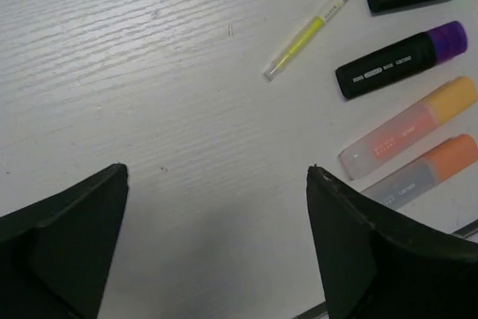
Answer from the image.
[request] Figure out the length of the frosted orange-capped tube seen at <447, 101>. Give it in cm. Roughly is fine.
[reply] 12 cm
[request] In the real world, how wide is the frosted orange-capped tube seen at <447, 101> (cm)? Roughly is fine.
[reply] 2 cm
[request] How far away from the viewer does the frosted orange-capped tube seen at <447, 101> sit (cm)? Roughly is fine.
[reply] 27 cm
